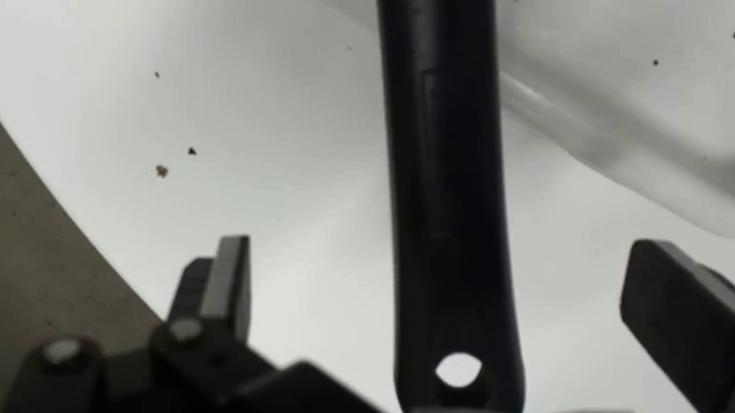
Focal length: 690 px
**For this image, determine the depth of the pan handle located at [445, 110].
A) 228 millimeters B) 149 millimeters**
B

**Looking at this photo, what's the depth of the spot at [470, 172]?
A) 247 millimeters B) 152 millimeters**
B

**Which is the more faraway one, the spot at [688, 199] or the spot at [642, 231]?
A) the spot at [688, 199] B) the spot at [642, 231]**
B

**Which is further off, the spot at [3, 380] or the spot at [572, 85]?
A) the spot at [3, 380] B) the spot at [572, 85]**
A

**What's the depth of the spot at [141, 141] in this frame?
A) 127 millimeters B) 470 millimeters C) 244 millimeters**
C

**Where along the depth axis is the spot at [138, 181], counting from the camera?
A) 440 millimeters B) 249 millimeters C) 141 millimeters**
B

